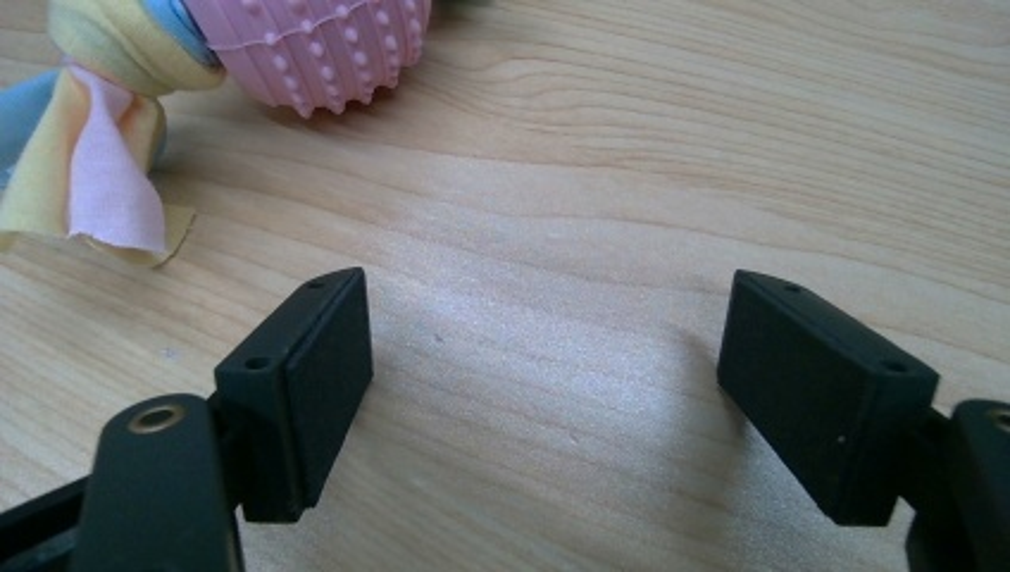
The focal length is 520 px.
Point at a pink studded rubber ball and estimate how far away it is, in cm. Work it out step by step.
Position in the image: (310, 53)
Opposite edges: (220, 58), (418, 58)
Span in pixels = 418 - 220 = 198 px
Actual span ≈ 4.3 cm
Depth = focal length × actual span / span in pixels = 520 × 4.3 / 198 = 11.3 cm
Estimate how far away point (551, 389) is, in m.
0.103
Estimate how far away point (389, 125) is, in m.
0.136
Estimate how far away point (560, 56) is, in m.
0.149
